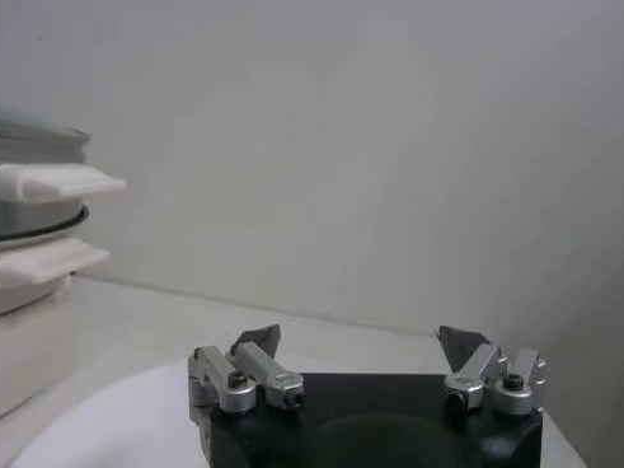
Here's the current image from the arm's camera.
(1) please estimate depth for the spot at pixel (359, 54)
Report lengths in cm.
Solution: Approximately 53.9 cm.
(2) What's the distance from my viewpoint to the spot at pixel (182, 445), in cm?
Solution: Roughly 33.1 cm.
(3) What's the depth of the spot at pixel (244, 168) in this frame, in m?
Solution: Maybe 0.593 m.
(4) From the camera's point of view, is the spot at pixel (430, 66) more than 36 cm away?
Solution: Yes
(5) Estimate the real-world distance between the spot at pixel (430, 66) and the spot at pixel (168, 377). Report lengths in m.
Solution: They're about 0.469 m apart.
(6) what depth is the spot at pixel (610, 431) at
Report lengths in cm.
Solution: Close to 58.7 cm.
